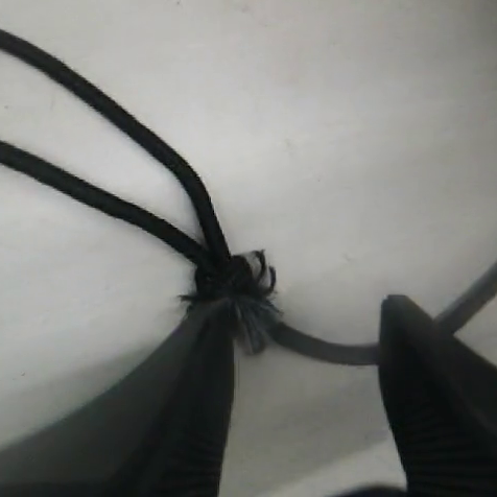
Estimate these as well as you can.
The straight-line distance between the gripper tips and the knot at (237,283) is seventy-two millimetres.
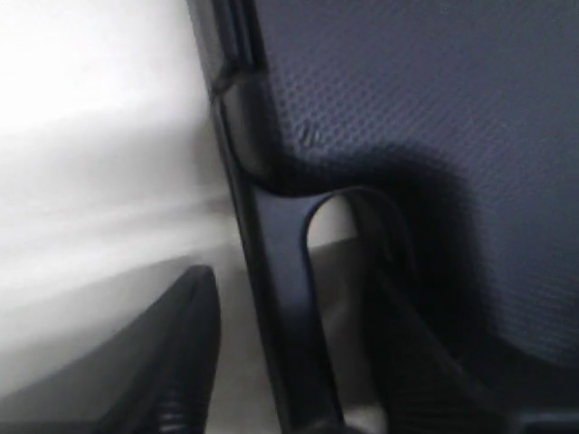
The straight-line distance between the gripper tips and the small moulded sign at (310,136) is fifty-four millimetres.
